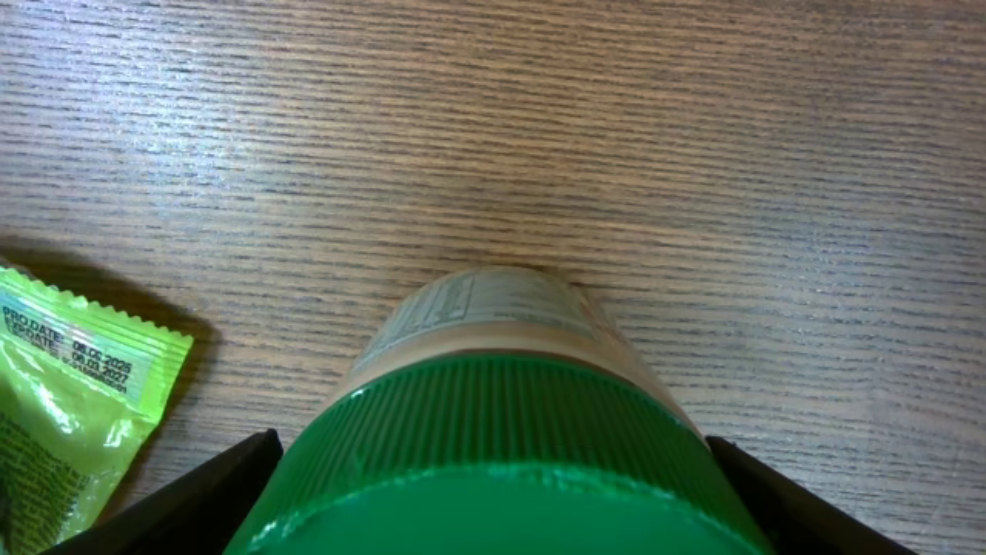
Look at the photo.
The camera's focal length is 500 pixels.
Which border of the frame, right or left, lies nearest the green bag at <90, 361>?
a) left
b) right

a)

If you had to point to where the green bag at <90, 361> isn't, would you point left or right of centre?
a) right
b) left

a)

